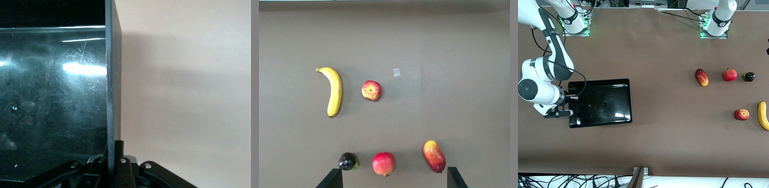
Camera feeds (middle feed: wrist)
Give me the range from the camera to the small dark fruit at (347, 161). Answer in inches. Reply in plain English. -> Seen from the camera, the small dark fruit at (347, 161) lies at a depth of 24.6 in.
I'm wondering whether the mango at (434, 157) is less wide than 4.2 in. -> Yes.
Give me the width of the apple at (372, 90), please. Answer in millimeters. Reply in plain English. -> A grasp on the apple at (372, 90) requires a jaw opening of about 69 mm.
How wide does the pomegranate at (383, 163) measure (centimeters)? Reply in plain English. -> The physical width of the pomegranate at (383, 163) comes out to 7.7 cm.
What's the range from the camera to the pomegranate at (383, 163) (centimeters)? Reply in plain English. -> Looking through the camera, the pomegranate at (383, 163) is about 61.1 cm away.
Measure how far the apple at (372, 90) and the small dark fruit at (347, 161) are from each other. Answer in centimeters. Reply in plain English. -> The distance from the apple at (372, 90) to the small dark fruit at (347, 161) is 26.5 cm.
